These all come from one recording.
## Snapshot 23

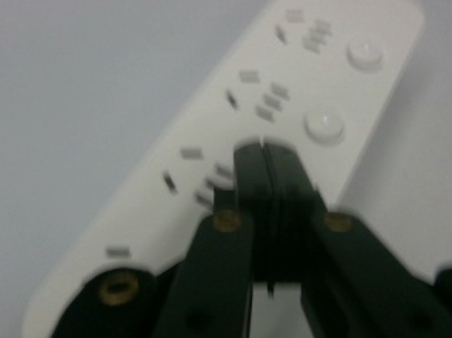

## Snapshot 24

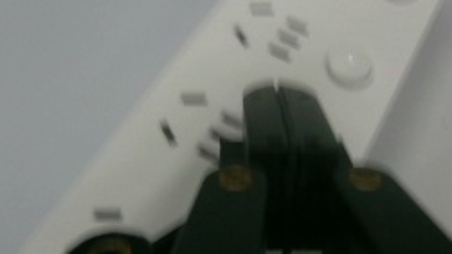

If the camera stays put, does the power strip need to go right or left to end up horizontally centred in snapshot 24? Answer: left
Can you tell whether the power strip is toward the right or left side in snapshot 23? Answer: right
